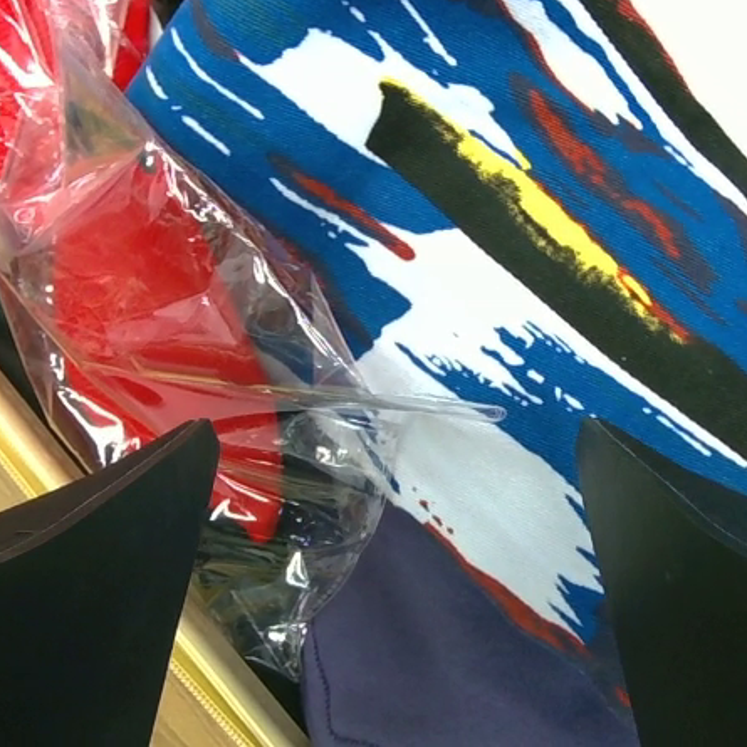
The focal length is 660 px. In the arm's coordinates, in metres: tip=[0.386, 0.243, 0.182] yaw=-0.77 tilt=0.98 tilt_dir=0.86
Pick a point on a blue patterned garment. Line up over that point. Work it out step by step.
Blue patterned garment: pixel (583, 193)
Spot straight below the gripper: (407, 431)
Gap right in the image ≈ 0.050 m
Gap up in the image ≈ 0.065 m
Image right, in the arm's axes = (cos(yaw), sin(yaw)) = (cos(-0.77), sin(-0.77)) = (0.718, -0.696)
Image up, in the arm's axes = (-sin(yaw), cos(yaw)) = (0.696, 0.718)
Move = gap right × image right + gap up × image up = 0.050 × (0.718, -0.696) + 0.065 × (0.696, 0.718) = (0.081, 0.012) m
Target = tip + move = (0.386, 0.243) + (0.081, 0.012) = (0.467, 0.255) m
Length of the move = √(0.081² + 0.012²) = 0.082 m
Lined up to begin with (within 0.02 m)? 0.082 ≥ 0.02, so no
